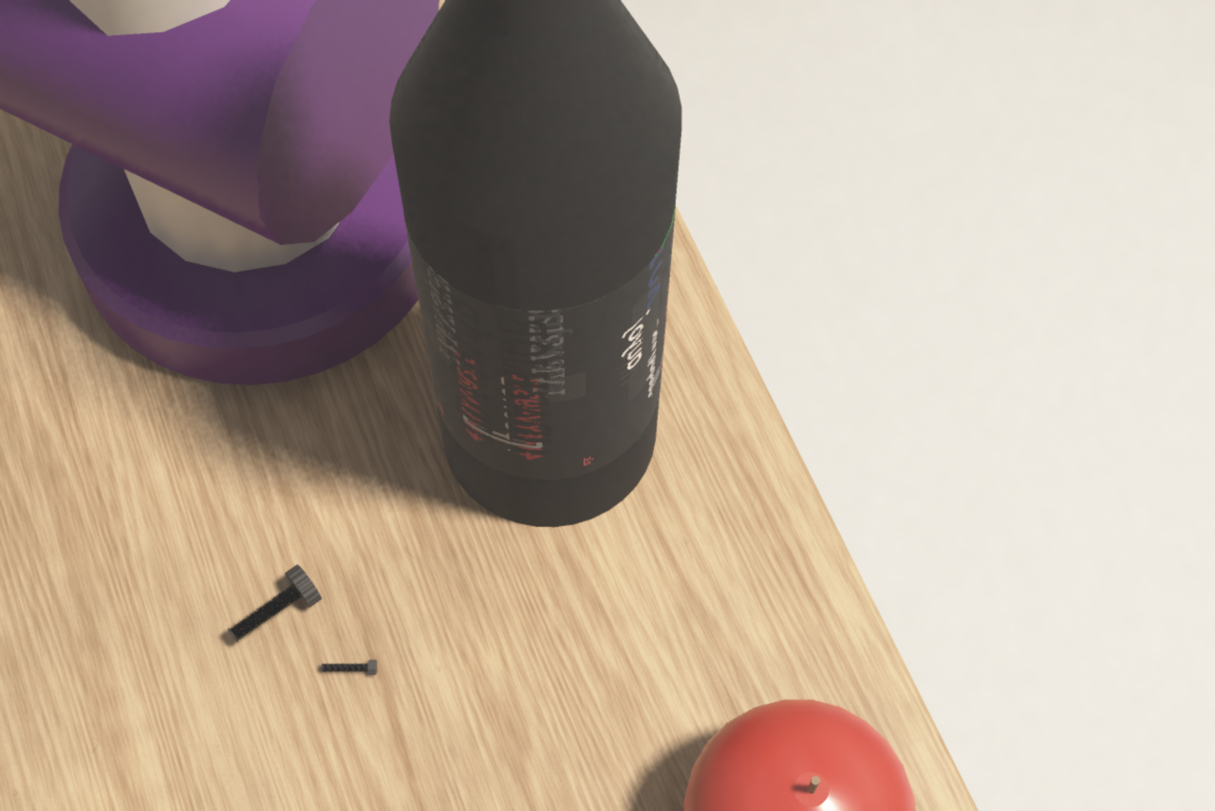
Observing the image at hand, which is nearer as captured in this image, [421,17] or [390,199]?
[421,17]

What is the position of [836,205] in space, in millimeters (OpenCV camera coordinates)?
(221, -193, 1673)

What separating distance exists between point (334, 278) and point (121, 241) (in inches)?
3.04

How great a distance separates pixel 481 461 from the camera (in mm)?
565

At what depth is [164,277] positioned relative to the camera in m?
0.601

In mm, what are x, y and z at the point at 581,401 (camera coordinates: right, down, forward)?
(-8, -1, 517)

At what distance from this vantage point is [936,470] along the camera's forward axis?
154.8 cm

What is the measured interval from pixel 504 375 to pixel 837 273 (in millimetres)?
1170

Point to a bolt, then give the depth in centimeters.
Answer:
[351, 667], 57.2 centimeters

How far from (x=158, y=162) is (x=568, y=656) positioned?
206mm

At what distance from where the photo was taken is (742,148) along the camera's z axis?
1702mm

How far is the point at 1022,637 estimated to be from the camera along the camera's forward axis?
1.478m

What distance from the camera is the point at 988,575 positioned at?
150.3cm

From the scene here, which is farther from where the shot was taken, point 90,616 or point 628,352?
point 90,616

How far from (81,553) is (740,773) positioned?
243mm

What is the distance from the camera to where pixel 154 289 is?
599mm

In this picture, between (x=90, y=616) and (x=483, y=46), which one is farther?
(x=90, y=616)

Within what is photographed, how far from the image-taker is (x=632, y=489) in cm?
60.5
